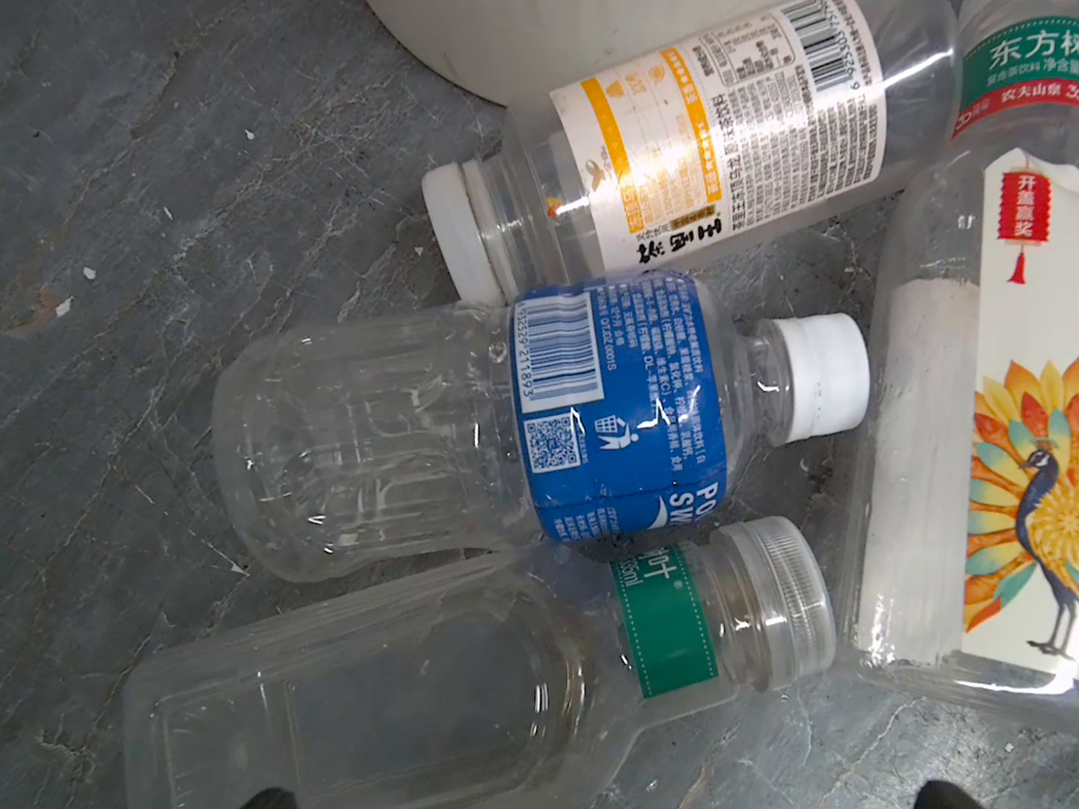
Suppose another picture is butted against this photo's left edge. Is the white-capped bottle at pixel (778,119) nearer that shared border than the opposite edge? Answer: No.
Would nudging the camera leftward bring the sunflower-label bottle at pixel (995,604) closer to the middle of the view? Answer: No.
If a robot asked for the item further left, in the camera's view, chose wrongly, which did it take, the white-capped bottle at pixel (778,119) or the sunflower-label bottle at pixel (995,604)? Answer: The sunflower-label bottle.
